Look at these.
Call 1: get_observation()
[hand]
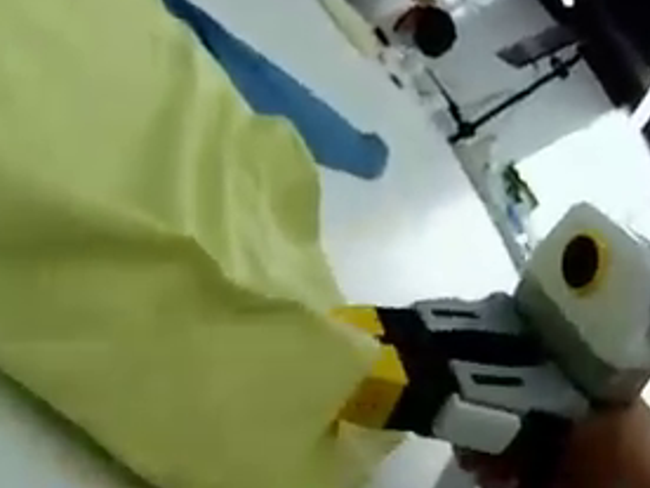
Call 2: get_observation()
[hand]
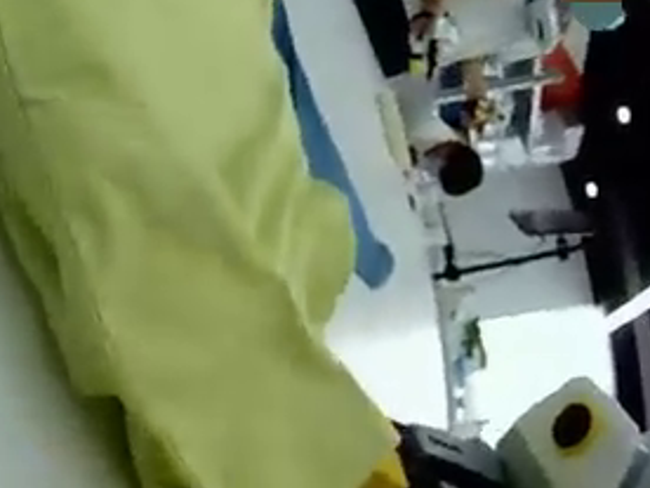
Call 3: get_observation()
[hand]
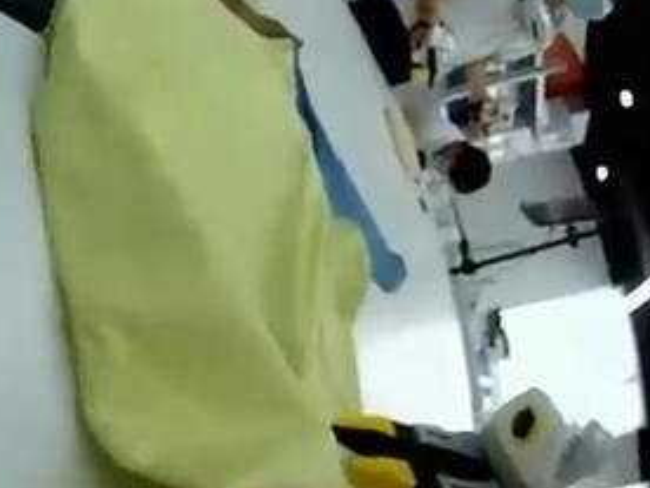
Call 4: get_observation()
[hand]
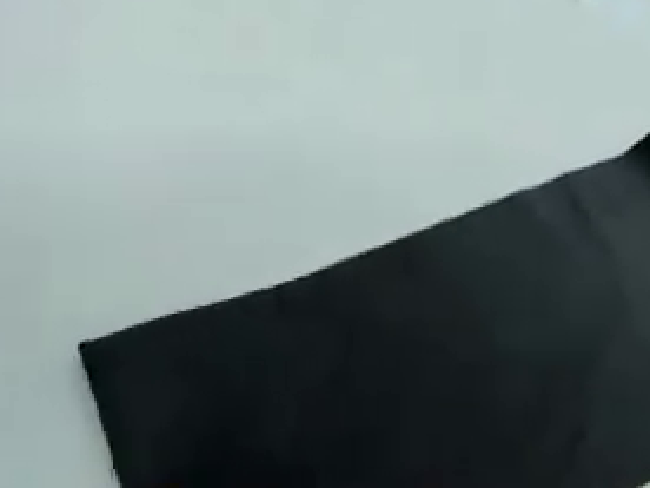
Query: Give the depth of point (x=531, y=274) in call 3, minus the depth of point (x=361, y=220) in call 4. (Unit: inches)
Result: 214.3 inches.
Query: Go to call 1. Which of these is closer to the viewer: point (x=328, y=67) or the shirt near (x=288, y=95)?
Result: The shirt near (x=288, y=95).
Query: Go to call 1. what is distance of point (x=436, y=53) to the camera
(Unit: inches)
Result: Approximately 79.4 inches.
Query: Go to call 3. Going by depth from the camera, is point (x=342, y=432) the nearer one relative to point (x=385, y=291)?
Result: Yes.
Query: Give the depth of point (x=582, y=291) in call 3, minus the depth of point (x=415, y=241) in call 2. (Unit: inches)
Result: 162.7 inches.
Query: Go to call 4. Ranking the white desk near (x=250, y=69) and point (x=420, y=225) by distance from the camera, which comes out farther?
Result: The white desk near (x=250, y=69).
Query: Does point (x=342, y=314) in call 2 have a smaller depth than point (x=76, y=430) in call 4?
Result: No.
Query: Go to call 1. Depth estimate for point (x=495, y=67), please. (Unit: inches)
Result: Approximately 198.0 inches.
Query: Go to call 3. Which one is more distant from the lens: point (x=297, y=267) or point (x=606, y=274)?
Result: Point (x=606, y=274).
